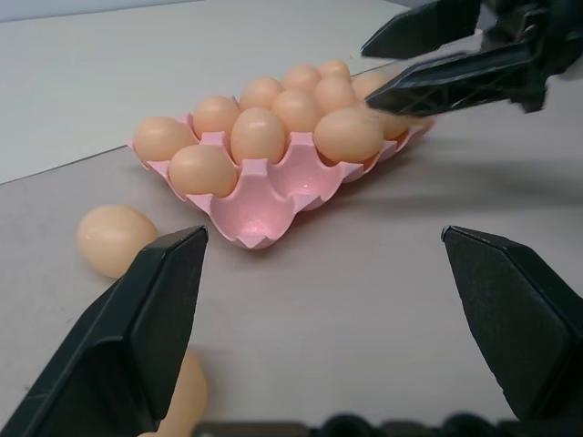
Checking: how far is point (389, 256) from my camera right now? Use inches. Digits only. 8.9
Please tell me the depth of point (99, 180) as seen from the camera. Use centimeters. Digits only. 26.2
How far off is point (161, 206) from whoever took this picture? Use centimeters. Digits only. 24.7
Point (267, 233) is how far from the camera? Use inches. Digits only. 8.4
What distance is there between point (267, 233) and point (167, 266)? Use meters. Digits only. 0.142
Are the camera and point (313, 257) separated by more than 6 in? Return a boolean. true
